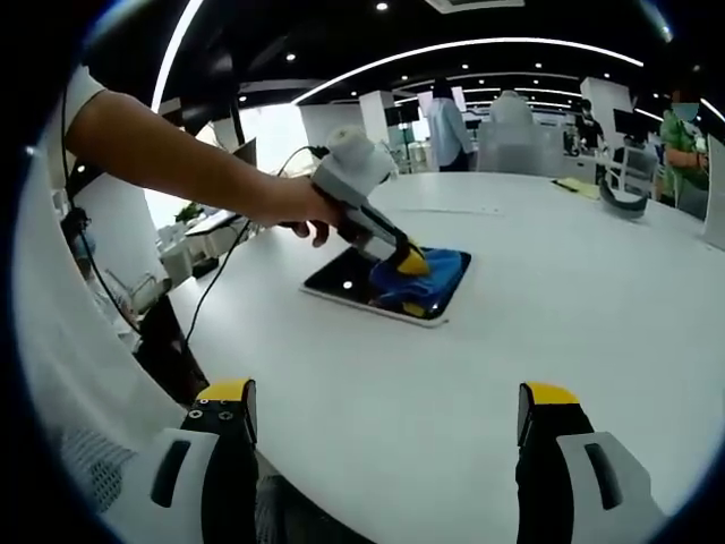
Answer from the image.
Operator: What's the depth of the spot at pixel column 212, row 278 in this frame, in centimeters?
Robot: Approx. 50.9 cm
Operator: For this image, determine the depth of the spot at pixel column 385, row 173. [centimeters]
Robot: Approx. 24.1 cm
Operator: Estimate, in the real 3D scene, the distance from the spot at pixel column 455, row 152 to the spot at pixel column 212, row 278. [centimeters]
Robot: Approx. 233.4 cm
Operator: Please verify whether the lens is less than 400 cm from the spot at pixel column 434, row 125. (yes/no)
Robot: Yes
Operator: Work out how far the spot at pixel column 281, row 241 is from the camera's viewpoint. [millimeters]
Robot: Approx. 611 mm
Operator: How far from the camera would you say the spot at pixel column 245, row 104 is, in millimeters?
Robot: Approx. 3353 mm
